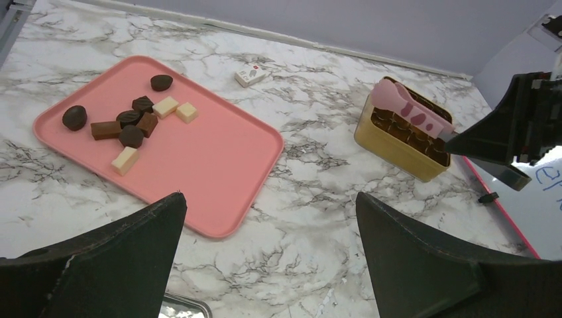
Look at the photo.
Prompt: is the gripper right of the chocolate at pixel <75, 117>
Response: yes

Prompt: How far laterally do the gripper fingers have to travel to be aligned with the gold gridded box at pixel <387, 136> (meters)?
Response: Estimate: 0.201 meters to the right.

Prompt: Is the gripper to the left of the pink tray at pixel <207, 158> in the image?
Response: no

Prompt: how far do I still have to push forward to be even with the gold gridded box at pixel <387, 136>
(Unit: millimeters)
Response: 295 millimeters in the pointing direction.

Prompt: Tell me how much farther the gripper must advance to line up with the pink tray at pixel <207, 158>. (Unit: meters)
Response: 0.208 meters more.

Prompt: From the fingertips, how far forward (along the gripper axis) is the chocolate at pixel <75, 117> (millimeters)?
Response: Estimated 216 millimeters.

